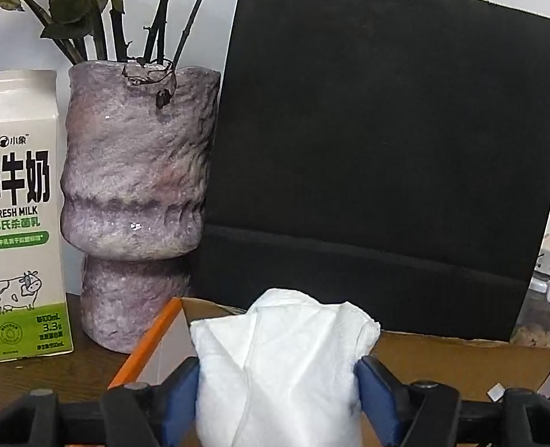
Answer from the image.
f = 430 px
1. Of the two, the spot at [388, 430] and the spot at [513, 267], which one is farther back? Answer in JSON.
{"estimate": "spot at [513, 267]"}
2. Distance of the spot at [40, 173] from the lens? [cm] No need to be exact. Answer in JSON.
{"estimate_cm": 29}
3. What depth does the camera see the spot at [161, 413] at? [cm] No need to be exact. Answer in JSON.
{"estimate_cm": 10}
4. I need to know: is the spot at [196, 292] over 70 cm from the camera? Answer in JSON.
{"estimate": false}
